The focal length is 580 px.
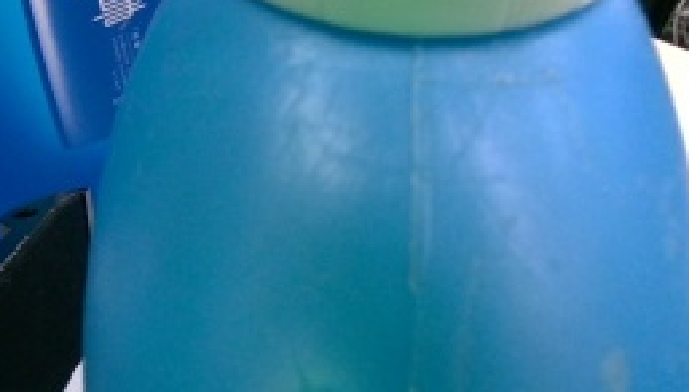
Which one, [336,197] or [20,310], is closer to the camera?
[336,197]

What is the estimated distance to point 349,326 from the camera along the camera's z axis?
4.9 centimetres

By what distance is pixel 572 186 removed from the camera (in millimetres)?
52

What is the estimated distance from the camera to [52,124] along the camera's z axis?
7.64 inches

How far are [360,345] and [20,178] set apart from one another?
0.618 ft

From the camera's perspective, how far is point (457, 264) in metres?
0.049

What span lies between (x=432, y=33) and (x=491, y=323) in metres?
0.025

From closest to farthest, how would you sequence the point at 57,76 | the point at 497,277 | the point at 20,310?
1. the point at 497,277
2. the point at 20,310
3. the point at 57,76

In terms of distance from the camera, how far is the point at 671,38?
1.491m

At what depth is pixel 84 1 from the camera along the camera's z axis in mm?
178

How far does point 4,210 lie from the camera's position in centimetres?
19.8

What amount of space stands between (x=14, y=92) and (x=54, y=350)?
0.130m

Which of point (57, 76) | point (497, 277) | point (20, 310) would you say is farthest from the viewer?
point (57, 76)

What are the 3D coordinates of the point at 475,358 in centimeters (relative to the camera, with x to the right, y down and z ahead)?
(1.1, 1.3, 4.9)

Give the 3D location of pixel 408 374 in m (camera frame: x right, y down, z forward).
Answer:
(0.005, 0.015, 0.049)

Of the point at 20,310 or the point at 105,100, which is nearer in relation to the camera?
the point at 20,310

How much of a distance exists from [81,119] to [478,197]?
0.618ft

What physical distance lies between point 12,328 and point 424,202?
2.14 inches

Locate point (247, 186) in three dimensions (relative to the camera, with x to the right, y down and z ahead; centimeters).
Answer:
(-0.9, -0.1, 5.2)

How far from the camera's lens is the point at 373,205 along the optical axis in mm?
49

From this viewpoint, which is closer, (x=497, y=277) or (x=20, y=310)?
(x=497, y=277)

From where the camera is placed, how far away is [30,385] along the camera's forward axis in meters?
0.073
